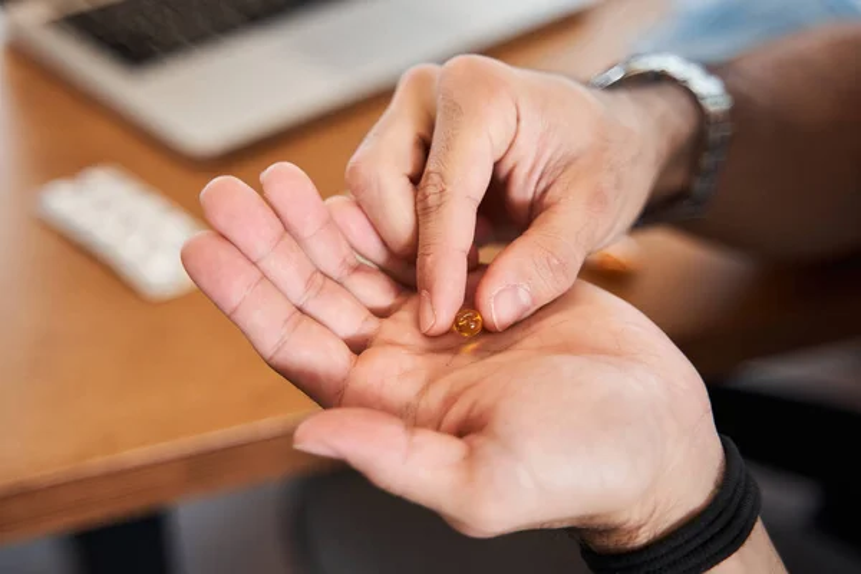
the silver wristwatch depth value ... 62 cm
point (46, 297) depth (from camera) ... 57 cm
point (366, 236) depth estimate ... 52 cm
